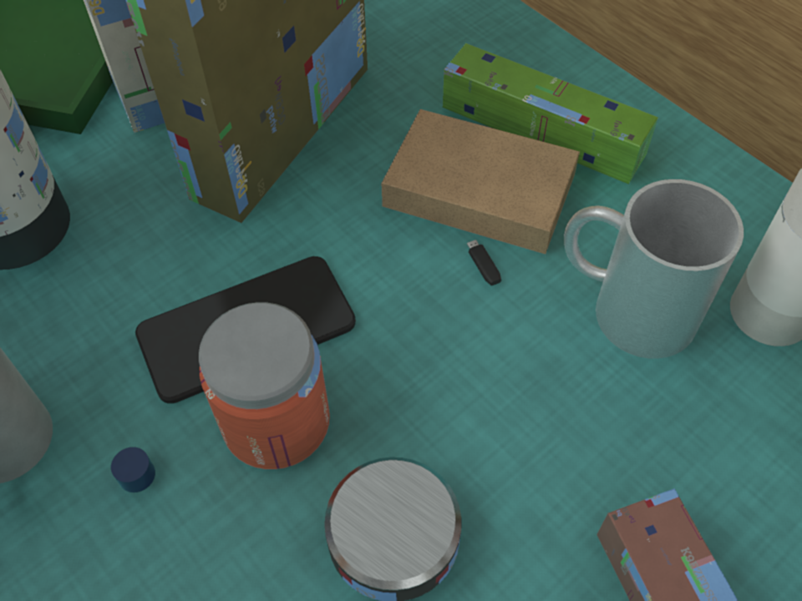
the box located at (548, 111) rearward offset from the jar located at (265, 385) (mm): 204
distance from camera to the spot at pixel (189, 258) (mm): 705
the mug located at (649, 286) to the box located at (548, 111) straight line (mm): 209
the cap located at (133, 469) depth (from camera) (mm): 587
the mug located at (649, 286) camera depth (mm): 586
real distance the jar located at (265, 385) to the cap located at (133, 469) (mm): 129
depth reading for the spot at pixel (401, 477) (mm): 565
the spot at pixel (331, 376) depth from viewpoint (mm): 645
